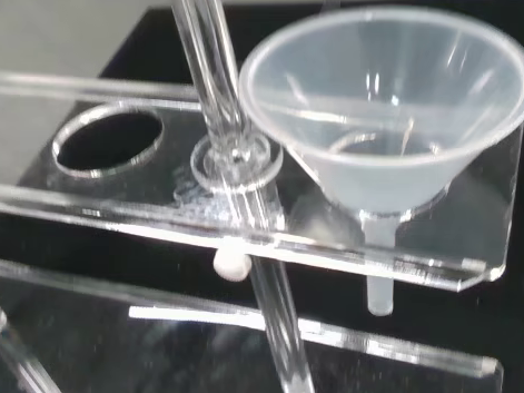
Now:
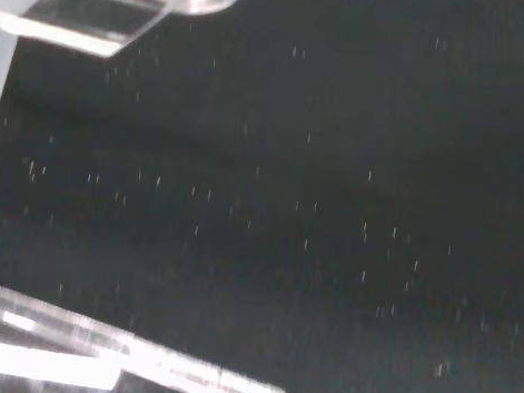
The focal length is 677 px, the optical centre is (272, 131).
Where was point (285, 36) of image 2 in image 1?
hidden
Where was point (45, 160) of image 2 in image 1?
hidden
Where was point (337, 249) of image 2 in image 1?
[509, 309]
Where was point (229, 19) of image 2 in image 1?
hidden
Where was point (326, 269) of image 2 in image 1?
[502, 328]
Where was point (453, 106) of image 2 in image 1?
out of view
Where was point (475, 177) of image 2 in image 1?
out of view
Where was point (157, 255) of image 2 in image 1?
[370, 323]
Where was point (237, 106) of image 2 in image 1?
hidden
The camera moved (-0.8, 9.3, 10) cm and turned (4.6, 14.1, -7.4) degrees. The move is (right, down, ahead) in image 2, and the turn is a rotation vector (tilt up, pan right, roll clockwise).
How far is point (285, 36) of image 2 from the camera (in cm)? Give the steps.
Same point in image 1: hidden, so can't triangulate
Depth by eye ≈ 48.0 cm
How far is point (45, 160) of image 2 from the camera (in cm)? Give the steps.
Same point in image 1: hidden, so can't triangulate
Depth by eye ≈ 34.4 cm
